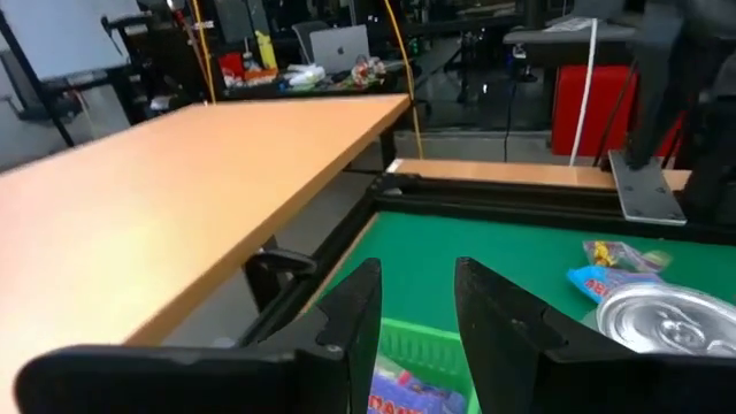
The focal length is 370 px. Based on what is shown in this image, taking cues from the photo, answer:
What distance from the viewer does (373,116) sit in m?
0.813

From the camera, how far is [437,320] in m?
0.313

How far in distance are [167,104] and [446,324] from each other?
2248mm

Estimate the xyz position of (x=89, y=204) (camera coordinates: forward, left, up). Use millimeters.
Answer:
(580, 444, 10)

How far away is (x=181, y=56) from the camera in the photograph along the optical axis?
6.225 ft

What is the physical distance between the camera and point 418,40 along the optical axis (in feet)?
11.709

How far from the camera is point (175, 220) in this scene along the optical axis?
48.9 cm

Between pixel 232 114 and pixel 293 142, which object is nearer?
pixel 293 142

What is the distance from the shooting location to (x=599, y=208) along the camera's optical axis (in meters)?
0.411

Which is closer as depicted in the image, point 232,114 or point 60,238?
point 60,238

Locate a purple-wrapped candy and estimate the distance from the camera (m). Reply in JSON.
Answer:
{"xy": [401, 385], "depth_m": 0.220}

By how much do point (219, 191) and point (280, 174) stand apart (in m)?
0.094

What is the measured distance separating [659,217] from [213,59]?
77.94 inches

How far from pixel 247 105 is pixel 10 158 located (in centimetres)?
343.9

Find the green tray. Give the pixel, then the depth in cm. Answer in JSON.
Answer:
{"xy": [431, 344], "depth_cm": 23.1}

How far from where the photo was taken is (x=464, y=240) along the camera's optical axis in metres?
0.406

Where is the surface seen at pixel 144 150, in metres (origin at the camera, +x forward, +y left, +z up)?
(0.808, 0.496, 0.133)

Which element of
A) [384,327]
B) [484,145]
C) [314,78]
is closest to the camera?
[384,327]

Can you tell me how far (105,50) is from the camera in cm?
312.6
